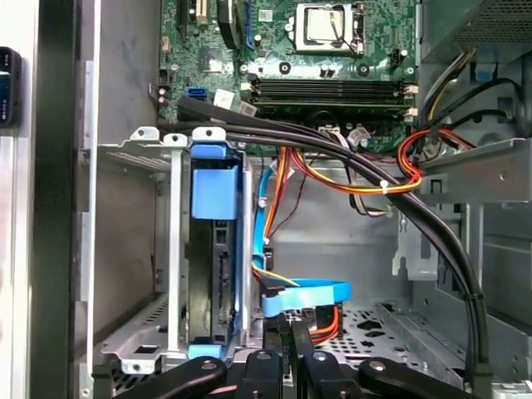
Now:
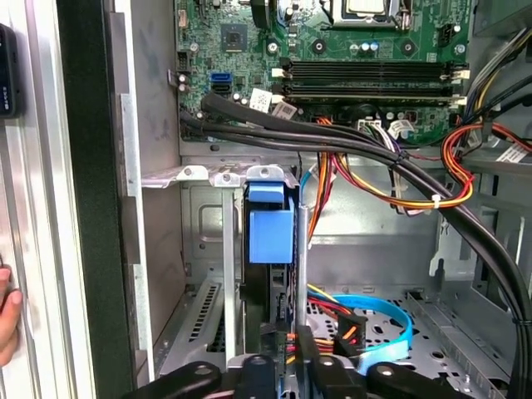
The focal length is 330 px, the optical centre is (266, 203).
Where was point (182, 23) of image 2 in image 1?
[165, 47]
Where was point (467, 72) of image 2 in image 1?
[416, 88]
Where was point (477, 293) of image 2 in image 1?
[442, 292]
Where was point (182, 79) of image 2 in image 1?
[162, 92]
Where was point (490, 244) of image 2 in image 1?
[435, 224]
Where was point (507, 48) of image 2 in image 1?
[450, 68]
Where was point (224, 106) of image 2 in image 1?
[191, 104]
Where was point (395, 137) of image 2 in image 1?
[354, 144]
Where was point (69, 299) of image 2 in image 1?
hidden
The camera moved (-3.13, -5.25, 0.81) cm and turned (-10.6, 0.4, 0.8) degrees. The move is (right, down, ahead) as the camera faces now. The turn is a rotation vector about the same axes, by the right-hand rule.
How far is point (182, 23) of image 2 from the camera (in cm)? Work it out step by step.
In image 1: (165, 47)
Lens distortion: small
With the camera's turn undone = (165, 47) rotated by (10.6, -0.4, -0.8) degrees = (148, -35)
Parallax in y = -35 − 23 = -58 px
Pixels from centre = -35 − 203 = -238 px
Depth = (focal length × move down − pixels from centre × move ahead) / parallax = (330 × (-5.25) − (-238) × 0.81) / (-58) = (-1732.5 − (-192.78)) / (-58) = -1539.72 / (-58) = 26.5 cm
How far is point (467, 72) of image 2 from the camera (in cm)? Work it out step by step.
In image 1: (416, 88)
Lens distortion: small
With the camera's turn undone = (416, 88) rotated by (10.6, -0.4, -0.8) degrees = (424, 12)
Parallax in y = 12 − 72 = -60 px
Pixels from centre = 12 − 203 = -191 px
Depth = (focal length × move down − pixels from centre × move ahead) / parallax = (330 × (-5.25) − (-191) × 0.81) / (-60) = (-1732.5 − (-154.71)) / (-60) = -1577.79 / (-60) = 26.3 cm
